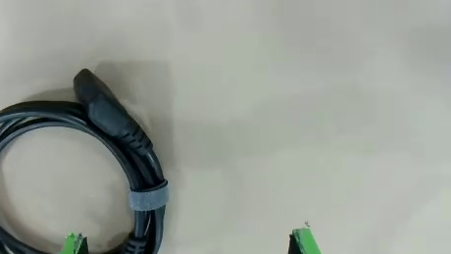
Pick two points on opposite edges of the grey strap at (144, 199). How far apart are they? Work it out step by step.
True size ≈ 2.5 cm
Endpoints: (130, 204), (168, 192)
Size in pixels = sqrt((168 - 130)^2 + (204 - 192)^2) = 40 px
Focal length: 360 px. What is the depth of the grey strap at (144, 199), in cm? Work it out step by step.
Depth = focal length * true size / size in pixels = 360 * 2.5 / 40 = 22.5 cm
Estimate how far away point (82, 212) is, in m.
0.24
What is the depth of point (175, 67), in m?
0.21
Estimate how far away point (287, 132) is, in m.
0.22
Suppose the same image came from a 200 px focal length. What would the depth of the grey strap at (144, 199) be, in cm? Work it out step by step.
Depth = focal length * true size / size in pixels = 200 * 2.5 / 40 = 12.5 cm
